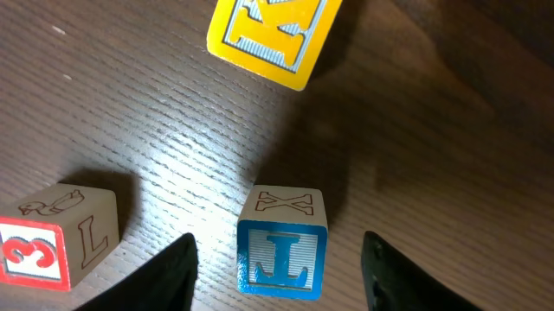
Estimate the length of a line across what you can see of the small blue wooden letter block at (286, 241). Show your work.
Real span ~ 2.9 cm
Opposite edges: (237, 238), (326, 245)
Span in the image = sqrt((326 - 237)**2 + (245 - 238)**2) = 89 px
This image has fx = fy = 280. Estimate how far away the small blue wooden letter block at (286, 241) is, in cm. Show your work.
Distance = focal length * real span / span in the image = 280 * 2.9 / 89 = 9.1 cm
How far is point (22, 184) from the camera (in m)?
0.13
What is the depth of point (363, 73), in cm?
10.5
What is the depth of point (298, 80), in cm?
7.9
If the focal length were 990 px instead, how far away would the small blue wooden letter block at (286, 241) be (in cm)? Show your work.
Distance = focal length * real span / span in the image = 990 * 2.9 / 89 = 32.3 cm
